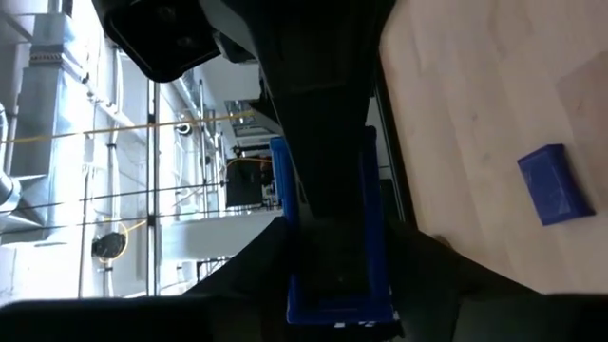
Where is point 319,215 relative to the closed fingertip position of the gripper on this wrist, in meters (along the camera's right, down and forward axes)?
(-0.006, -0.007, -0.018)

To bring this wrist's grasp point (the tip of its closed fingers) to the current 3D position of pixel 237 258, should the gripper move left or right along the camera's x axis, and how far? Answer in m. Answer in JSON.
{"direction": "left", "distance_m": 0.027}

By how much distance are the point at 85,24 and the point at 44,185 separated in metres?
2.131

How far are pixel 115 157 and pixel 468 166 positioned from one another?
4.777 meters

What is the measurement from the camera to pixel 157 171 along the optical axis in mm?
4415

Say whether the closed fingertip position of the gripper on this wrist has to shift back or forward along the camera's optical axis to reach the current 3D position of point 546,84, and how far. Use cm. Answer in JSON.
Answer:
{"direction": "forward", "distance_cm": 15.2}

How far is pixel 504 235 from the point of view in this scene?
32.7 centimetres

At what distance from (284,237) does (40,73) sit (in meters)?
4.176

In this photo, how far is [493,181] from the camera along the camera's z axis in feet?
1.104

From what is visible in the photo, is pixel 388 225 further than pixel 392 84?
No

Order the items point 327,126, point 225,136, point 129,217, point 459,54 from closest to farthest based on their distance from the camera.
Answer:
point 327,126 → point 459,54 → point 129,217 → point 225,136

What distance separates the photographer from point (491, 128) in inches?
13.08

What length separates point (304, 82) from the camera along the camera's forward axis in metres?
0.089

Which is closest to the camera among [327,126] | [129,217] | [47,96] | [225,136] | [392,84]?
[327,126]

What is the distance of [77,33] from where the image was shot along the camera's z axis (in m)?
3.458

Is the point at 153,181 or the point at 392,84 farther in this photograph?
the point at 153,181

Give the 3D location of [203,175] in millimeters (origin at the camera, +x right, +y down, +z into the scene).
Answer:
(-1602, 15, 4794)

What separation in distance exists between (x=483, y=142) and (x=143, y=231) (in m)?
4.555

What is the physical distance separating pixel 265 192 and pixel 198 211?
5.296 ft

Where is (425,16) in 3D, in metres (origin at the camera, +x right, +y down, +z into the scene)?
(0.170, -0.226, 0.437)

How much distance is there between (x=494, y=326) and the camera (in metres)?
0.049

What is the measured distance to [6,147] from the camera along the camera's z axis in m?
2.833

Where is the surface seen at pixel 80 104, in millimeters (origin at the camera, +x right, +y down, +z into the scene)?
(-2620, -814, 3526)

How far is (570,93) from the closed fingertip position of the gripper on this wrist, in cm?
25.6

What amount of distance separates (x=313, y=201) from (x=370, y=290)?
0.105ft

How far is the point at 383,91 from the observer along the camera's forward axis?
59.7 cm

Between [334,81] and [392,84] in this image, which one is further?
[392,84]
